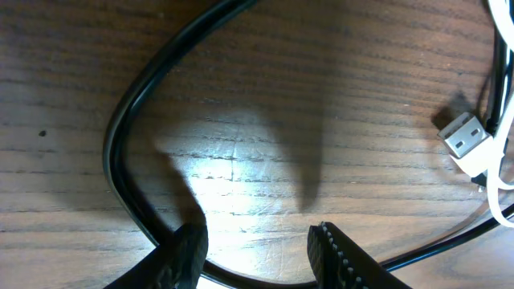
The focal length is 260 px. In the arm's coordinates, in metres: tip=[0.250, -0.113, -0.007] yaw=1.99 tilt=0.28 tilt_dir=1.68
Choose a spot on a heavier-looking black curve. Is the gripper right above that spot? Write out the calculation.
Heavier-looking black curve: pixel (223, 11)
Where the gripper would land: (251, 223)
Offset right in the image ≈ -0.008 m
Offset up in the image ≈ 0.074 m
Image right, in the arm's axes = (cos(yaw), sin(yaw)) = (cos(1.99), sin(1.99)) = (-0.407, 0.913)
Image up, in the arm's axes = (-sin(yaw), cos(yaw)) = (-0.913, -0.407)
Move = offset right × image right + offset up × image up = -0.008 × (-0.407, 0.913) + 0.074 × (-0.913, -0.407) = (-0.064, -0.037) m
Target = tip + move = (0.250, -0.113) + (-0.064, -0.037) = (0.186, -0.150) m
Distance to move = √((-0.064)² + (-0.037)²) = 0.074 m
Lined up (within 0.02 m)? 0.074 ≥ 0.02, so no
